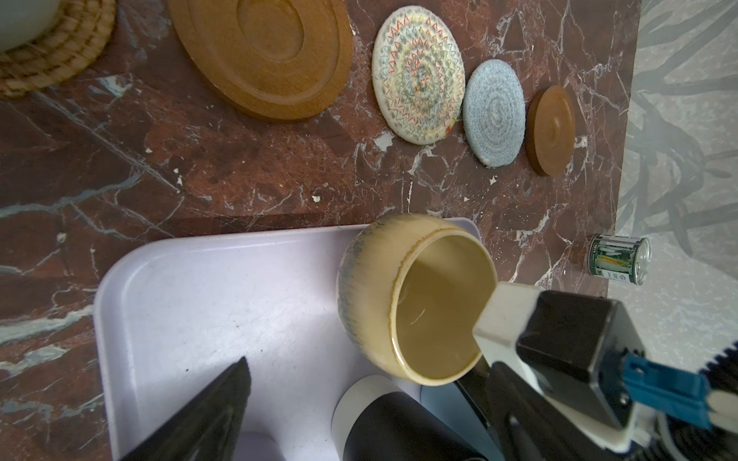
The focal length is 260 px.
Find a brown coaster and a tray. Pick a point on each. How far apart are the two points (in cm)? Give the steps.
Brown coaster: pixel (270, 52), depth ≈ 16.7 cm
Tray: pixel (198, 301), depth ≈ 16.3 cm
Difference across the image ≈ 15.7 cm
Depth difference = 16.7 - 16.3 = 0.4 cm
Total distance = √(difference across the image² + depth difference²) = √(15.7² + 0.4²) = 15.7 cm
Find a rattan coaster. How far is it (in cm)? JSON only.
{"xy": [67, 47], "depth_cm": 12.3}
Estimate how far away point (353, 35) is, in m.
0.20
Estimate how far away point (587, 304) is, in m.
0.09
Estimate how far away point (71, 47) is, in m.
0.12
